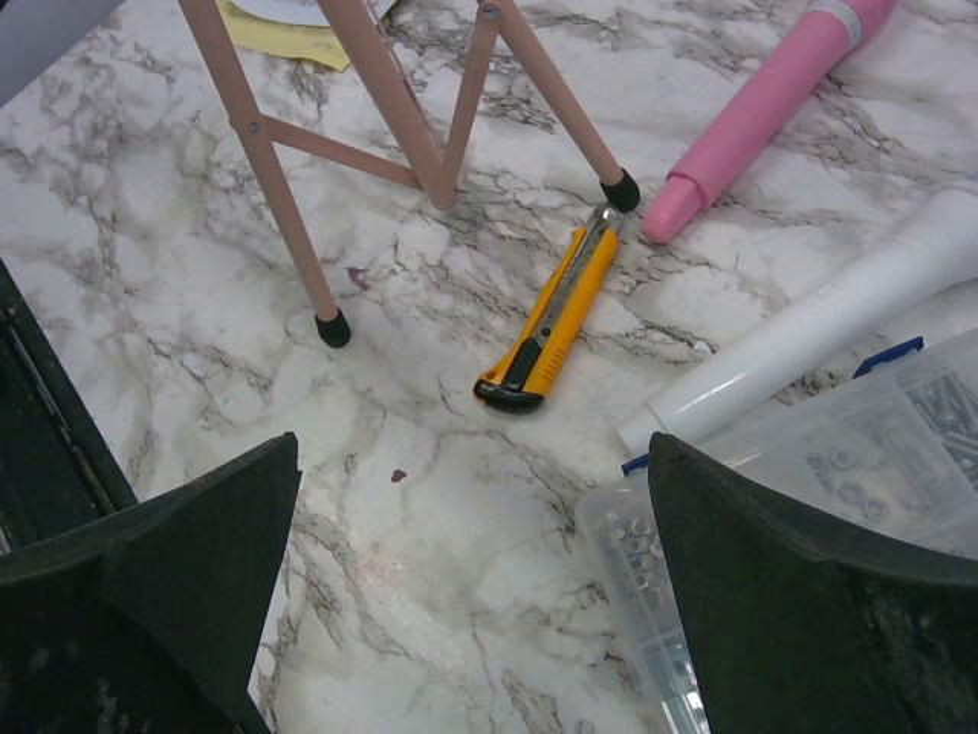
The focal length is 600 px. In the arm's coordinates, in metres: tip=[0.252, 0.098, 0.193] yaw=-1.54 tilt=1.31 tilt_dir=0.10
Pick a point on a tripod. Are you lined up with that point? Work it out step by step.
Tripod: pixel (433, 167)
Spot straight below the gripper: (572, 552)
Error right in the picture ≈ -0.058 m
Error up in the picture ≈ 0.210 m
Picture right, in the arm's axes = (cos(yaw), sin(yaw)) = (cos(-1.54), sin(-1.54)) = (0.031, -1.000)
Picture up, in the arm's axes = (-sin(yaw), cos(yaw)) = (1.000, 0.031)
Move = error right · picture right + error up · picture up = -0.058 · (0.031, -1.000) + 0.210 · (1.000, 0.031) = (0.208, 0.065) m
New position = tip + move = (0.252, 0.098) + (0.208, 0.065) = (0.460, 0.163) m
Distance to move = √(0.208² + 0.065²) = 0.218 m
Lined up (within 0.02 m)? 0.218 ≥ 0.02, so no
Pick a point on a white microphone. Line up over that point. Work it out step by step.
White microphone: pixel (925, 256)
Spot straight below the gripper: (572, 552)
Error right in the picture ≈ 0.182 m
Error up in the picture ≈ 0.120 m
Picture right, in the arm's axes = (cos(yaw), sin(yaw)) = (cos(-1.54), sin(-1.54)) = (0.031, -1.000)
Picture up, in the arm's axes = (-sin(yaw), cos(yaw)) = (1.000, 0.031)
Move = error right · picture right + error up · picture up = 0.182 · (0.031, -1.000) + 0.120 · (1.000, 0.031) = (0.126, -0.178) m
New position = tip + move = (0.252, 0.098) + (0.126, -0.178) = (0.378, -0.080) m
Distance to move = √(0.126² + (-0.178)²) = 0.218 m
Lined up before the move (within 0.02 m)? 0.218 ≥ 0.02, so no
